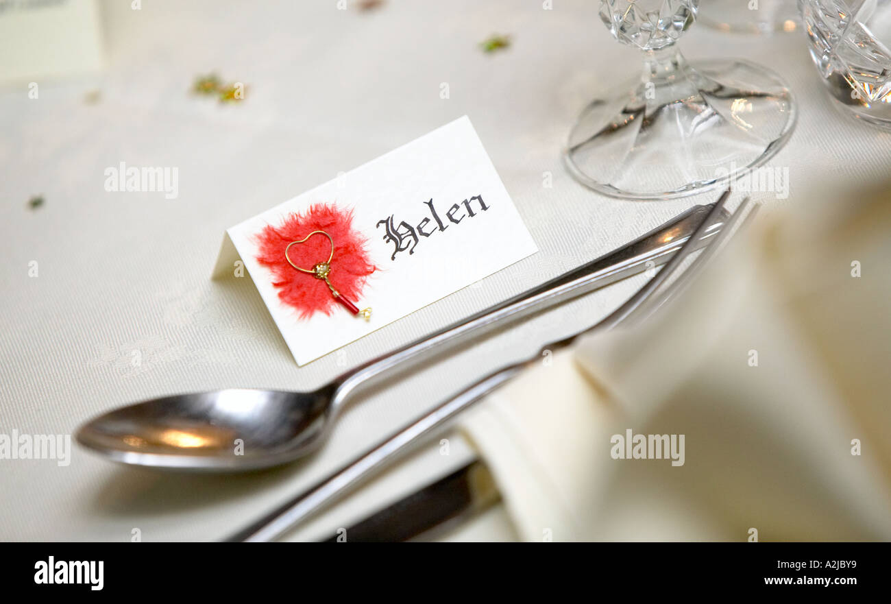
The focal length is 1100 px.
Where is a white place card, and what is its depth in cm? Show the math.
Pixel: (404, 234)
Edge pixels: (264, 298), (502, 184)
Size in the image = sqrt((502 - 264)**2 + (298 - 184)**2) = 264 px
Physical size ~ 7.8 cm
Depth = focal length * physical size / size in the image = 1100 * 7.8 / 264 = 32.5 cm
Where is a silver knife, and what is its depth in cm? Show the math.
Pixel: (428, 508)
Edge pixels: (321, 540), (493, 481)
Size in the image = sqrt((493 - 321)**2 + (540 - 481)**2) = 182 px
Physical size ~ 4.3 cm
Depth = focal length * physical size / size in the image = 1100 * 4.3 / 182 = 26.0 cm
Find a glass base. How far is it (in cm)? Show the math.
Pixel: (680, 128)
Edge pixels: (565, 162), (791, 96)
Size in the image = sqrt((791 - 565)**2 + (162 - 96)**2) = 235 px
Physical size ~ 7.4 cm
Depth = focal length * physical size / size in the image = 1100 * 7.4 / 235 = 34.6 cm
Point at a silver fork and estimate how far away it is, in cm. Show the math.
Pixel: (472, 396)
Edge pixels: (226, 539), (750, 214)
Size in the image = sqrt((750 - 226)**2 + (539 - 214)**2) = 617 px
Physical size ~ 15.3 cm
Depth = focal length * physical size / size in the image = 1100 * 15.3 / 617 = 27.3 cm
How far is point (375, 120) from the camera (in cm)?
39.9
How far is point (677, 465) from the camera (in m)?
0.244
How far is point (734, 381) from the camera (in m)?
0.238
